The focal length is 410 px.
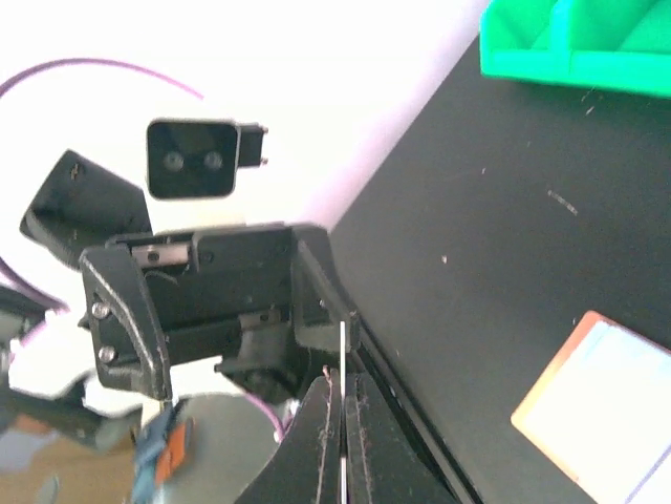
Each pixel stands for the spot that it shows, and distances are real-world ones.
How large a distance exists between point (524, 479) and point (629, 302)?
0.482 feet

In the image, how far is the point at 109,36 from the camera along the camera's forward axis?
52.0 cm

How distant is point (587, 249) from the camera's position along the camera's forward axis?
331 millimetres

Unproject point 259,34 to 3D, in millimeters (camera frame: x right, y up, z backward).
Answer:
(-101, 307, -572)

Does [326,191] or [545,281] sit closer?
[545,281]

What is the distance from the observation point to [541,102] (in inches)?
17.48

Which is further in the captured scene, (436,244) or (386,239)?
(386,239)

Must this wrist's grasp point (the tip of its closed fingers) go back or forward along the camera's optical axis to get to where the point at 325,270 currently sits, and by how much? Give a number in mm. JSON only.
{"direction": "forward", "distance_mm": 100}

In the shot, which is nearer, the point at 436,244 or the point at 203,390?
the point at 203,390

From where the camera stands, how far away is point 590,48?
0.38m

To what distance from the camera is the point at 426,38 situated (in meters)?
0.64

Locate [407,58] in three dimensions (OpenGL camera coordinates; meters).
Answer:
(0.121, 0.310, -0.649)

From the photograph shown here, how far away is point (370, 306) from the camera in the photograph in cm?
51.4

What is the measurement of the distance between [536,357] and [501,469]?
0.09 metres

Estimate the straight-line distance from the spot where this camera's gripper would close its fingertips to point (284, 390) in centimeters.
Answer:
31.1

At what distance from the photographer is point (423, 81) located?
67.3 cm

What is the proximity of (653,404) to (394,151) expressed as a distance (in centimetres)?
47.5

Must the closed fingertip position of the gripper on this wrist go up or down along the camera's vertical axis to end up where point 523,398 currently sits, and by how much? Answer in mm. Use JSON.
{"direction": "down", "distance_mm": 79}

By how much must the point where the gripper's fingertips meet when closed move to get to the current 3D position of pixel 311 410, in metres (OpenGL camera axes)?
(-0.006, 0.005, 0.022)

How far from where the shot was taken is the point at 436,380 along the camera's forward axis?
388 mm

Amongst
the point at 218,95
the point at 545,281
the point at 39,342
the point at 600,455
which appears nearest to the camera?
the point at 600,455

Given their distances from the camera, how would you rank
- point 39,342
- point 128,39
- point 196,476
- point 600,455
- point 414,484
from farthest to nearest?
point 196,476 > point 128,39 > point 39,342 > point 600,455 > point 414,484

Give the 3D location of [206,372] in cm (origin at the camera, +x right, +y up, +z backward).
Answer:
(-12.5, -11.8, -40.7)

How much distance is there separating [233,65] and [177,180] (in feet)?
1.49

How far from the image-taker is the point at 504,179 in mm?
435

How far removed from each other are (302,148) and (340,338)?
53.3 centimetres

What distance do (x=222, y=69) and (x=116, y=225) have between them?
1.324ft
